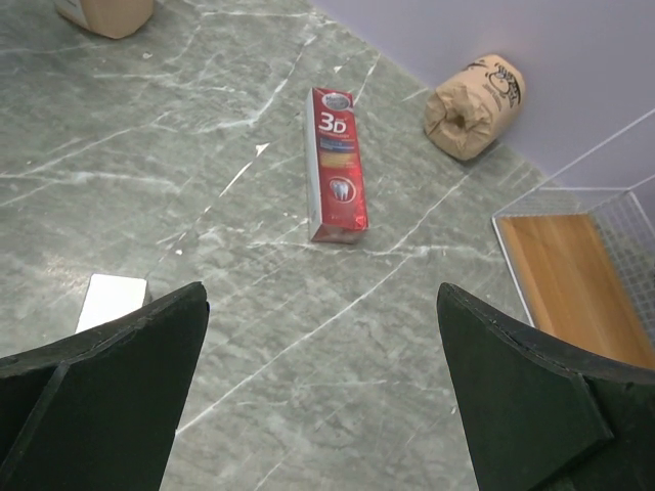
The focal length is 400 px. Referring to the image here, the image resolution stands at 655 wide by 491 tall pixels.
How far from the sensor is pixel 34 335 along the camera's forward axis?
0.327m

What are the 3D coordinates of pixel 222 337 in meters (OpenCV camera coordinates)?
(-0.106, 0.088, 0.378)

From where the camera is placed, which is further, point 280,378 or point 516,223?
point 516,223

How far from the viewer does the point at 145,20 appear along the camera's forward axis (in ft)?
1.613

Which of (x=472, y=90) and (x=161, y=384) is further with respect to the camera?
(x=472, y=90)

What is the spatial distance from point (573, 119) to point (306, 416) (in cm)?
54.7

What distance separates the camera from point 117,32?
18.22 inches

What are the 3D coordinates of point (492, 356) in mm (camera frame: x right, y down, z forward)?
(38, 27, 97)

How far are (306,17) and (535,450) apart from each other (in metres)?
0.658

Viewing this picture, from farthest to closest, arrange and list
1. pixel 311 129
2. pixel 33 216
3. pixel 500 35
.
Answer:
pixel 500 35, pixel 311 129, pixel 33 216

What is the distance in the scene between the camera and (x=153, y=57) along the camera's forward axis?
48.0cm

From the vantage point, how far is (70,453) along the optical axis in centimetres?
7.4

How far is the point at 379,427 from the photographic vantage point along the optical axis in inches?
15.49

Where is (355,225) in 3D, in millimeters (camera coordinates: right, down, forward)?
(22, -19, 431)

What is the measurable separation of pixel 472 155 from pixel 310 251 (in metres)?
0.276

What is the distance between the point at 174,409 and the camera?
0.120 meters

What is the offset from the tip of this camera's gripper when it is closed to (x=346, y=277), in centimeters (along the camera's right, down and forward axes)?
(1.8, 2.0, 29.9)

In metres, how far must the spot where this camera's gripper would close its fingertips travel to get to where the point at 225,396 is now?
0.257

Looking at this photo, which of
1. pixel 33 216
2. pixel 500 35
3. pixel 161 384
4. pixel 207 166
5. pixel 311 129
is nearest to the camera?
pixel 161 384

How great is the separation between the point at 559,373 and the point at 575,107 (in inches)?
24.53

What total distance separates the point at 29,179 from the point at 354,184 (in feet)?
1.053

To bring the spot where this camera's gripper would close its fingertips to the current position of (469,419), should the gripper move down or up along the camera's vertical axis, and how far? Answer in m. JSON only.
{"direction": "down", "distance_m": 0.032}

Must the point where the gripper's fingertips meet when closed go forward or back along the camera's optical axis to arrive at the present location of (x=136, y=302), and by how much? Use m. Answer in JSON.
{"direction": "forward", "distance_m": 0.180}

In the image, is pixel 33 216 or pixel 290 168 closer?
pixel 33 216

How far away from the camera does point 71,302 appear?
1.135 feet

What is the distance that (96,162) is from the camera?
1.326 feet

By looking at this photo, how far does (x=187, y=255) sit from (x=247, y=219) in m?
0.074
